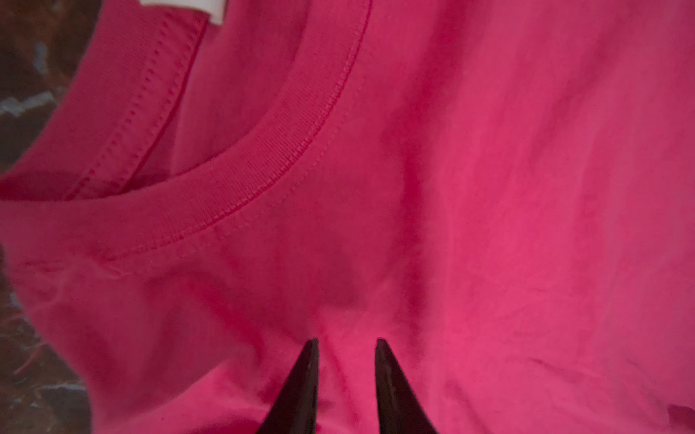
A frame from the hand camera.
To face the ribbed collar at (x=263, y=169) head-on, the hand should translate 1.2 in left and 2.4 in up.
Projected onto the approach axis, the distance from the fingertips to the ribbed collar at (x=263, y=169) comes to 1.1 in.
